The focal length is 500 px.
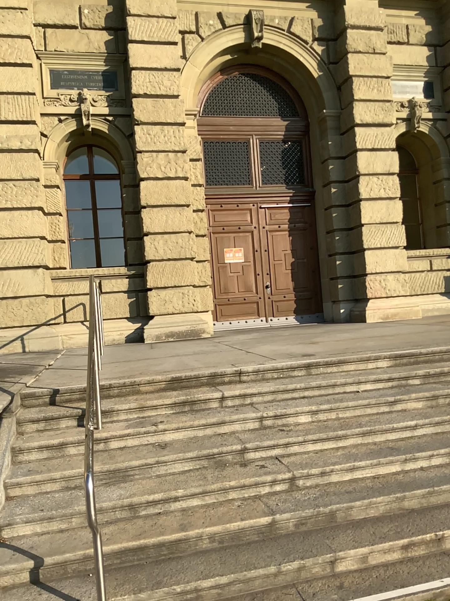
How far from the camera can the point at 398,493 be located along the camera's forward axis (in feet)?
11.2

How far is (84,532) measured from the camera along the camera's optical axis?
119 inches

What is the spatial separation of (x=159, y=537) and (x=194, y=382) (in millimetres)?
1624

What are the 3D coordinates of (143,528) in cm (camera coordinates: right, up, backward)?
(-49, -143, -303)

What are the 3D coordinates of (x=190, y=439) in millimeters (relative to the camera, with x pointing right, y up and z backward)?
(-262, -1114, -3814)

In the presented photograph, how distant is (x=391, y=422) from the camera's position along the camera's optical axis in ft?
13.7

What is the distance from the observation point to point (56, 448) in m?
3.68

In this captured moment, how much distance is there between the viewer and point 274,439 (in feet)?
12.6

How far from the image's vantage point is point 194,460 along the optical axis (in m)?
3.61

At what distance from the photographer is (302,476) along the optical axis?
3.49 metres

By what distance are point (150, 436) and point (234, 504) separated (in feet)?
2.96

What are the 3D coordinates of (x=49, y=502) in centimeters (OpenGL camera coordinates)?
(-114, -136, -323)

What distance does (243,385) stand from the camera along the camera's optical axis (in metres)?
4.50

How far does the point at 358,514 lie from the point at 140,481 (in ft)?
4.77

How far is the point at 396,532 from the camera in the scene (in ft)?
10.1

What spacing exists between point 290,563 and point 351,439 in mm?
1321
